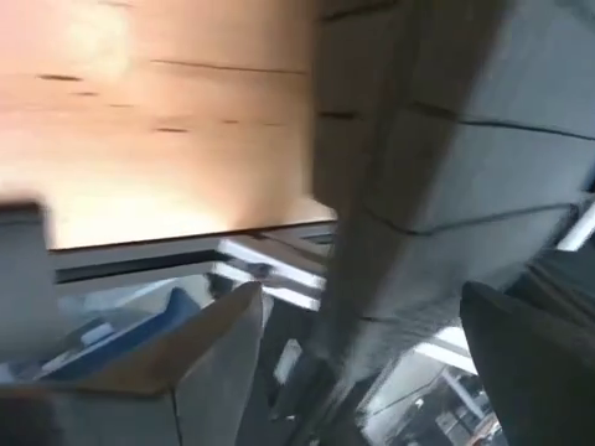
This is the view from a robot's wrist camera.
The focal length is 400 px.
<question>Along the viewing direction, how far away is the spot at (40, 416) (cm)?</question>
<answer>3.6 centimeters</answer>
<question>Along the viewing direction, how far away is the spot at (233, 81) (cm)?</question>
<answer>12.2 centimeters</answer>
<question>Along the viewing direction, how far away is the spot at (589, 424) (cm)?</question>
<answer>5.9 centimeters</answer>
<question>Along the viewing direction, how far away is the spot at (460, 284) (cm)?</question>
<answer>12.2 centimeters</answer>
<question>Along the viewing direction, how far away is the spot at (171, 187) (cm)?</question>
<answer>13.5 centimeters</answer>
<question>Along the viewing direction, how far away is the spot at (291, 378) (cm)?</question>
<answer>31.5 centimeters</answer>
